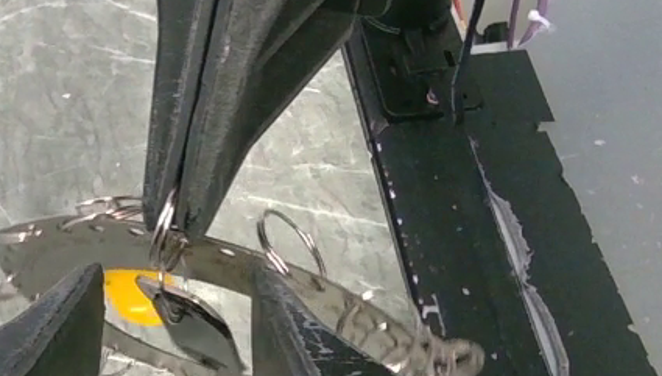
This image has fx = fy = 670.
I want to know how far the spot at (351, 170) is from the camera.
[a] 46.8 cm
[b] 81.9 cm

[a] 46.8 cm

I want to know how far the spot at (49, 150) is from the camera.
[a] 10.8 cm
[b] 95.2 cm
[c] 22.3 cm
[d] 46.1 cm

[d] 46.1 cm

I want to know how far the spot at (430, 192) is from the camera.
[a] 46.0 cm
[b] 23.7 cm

[a] 46.0 cm

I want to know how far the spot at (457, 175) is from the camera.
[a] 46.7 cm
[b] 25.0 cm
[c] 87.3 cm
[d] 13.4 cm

[a] 46.7 cm

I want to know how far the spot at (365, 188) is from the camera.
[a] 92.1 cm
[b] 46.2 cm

[b] 46.2 cm

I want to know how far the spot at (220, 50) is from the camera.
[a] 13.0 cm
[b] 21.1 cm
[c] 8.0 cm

[a] 13.0 cm

